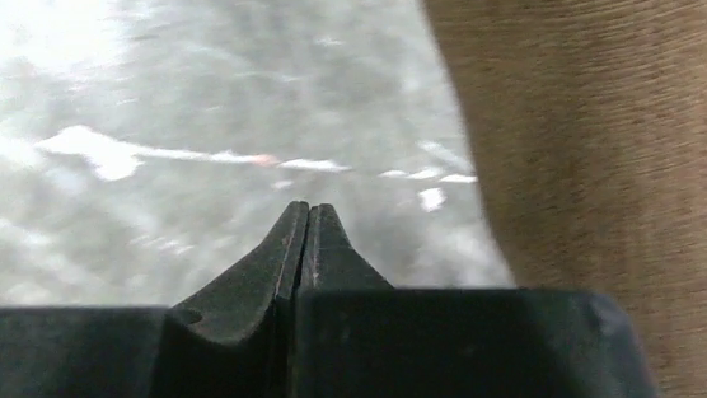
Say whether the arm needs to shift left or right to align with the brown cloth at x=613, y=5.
right

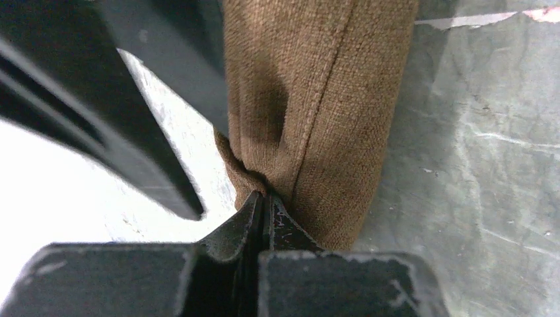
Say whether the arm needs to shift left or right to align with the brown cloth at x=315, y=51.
right

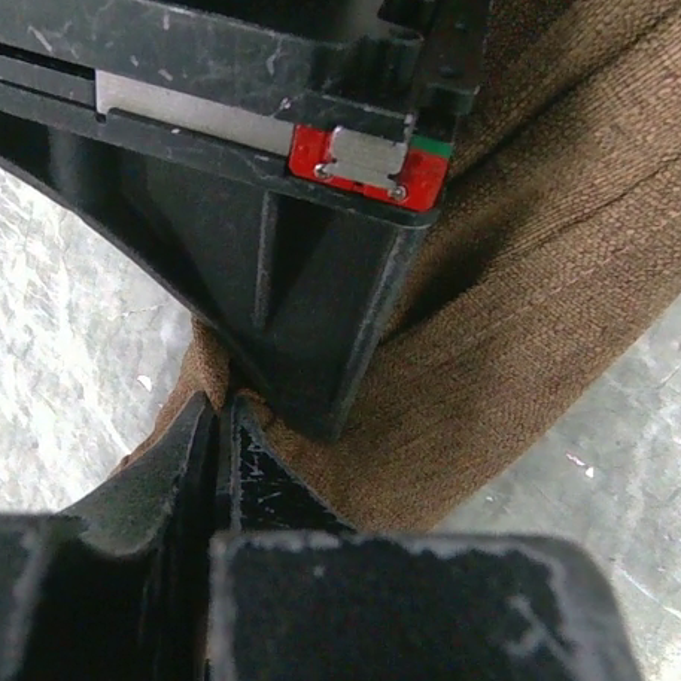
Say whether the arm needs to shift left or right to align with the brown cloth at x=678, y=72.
right

